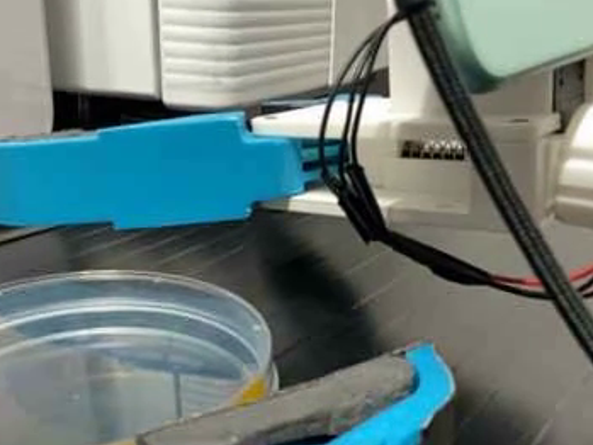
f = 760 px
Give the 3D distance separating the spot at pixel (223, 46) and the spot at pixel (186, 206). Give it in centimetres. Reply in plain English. Taking depth into account, the spot at pixel (223, 46) and the spot at pixel (186, 206) are 16.1 cm apart.
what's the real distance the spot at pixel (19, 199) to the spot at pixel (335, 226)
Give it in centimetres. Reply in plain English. The spot at pixel (19, 199) and the spot at pixel (335, 226) sit about 15.9 cm from each other.
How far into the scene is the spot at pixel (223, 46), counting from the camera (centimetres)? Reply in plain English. The spot at pixel (223, 46) has a depth from the camera of 39.8 cm.
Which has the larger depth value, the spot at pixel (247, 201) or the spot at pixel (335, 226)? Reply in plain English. Of the spot at pixel (247, 201) and the spot at pixel (335, 226), the camera is farther from the spot at pixel (335, 226).
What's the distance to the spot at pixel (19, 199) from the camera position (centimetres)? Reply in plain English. Measured from the camera, the spot at pixel (19, 199) is 26.5 cm away.
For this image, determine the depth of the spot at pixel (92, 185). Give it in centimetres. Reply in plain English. The distance from the camera to the spot at pixel (92, 185) is 26.0 cm.
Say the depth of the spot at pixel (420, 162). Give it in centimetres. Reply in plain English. The depth of the spot at pixel (420, 162) is 23.5 cm.
